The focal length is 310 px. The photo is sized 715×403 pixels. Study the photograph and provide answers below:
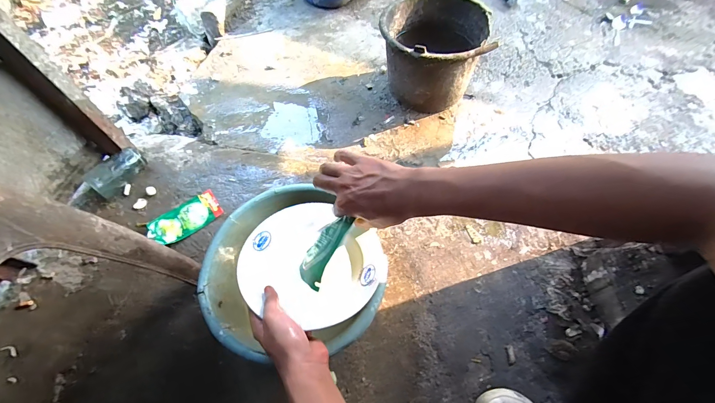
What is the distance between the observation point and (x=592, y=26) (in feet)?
3.884

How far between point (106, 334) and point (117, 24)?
1802mm

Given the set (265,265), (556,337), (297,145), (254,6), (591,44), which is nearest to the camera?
(265,265)

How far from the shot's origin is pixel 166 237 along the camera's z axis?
0.714 metres

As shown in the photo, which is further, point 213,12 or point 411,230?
point 213,12

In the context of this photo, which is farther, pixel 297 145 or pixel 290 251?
pixel 297 145

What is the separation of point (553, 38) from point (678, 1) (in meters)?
0.607

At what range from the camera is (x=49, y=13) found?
174.2cm

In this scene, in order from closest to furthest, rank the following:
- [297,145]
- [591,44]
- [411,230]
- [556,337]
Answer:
[556,337]
[411,230]
[297,145]
[591,44]

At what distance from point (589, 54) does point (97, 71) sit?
201.0cm

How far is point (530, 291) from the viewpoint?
0.615 m

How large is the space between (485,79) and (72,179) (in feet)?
4.027

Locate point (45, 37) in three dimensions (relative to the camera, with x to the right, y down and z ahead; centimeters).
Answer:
(-162.2, -85.5, 162.3)

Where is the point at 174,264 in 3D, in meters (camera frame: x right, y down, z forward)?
(-0.328, 0.113, 0.559)

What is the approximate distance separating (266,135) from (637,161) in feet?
2.847

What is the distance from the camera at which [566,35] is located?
1167 mm

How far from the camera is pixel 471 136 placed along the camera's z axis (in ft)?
2.987

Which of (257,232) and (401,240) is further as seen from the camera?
(401,240)

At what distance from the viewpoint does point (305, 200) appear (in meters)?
0.573

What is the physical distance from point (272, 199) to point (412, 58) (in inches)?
21.11

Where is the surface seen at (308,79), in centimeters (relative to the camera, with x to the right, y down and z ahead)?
(-16.8, -41.9, 107.4)

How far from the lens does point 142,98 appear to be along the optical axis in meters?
1.149

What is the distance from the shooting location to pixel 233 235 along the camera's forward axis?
21.09 inches
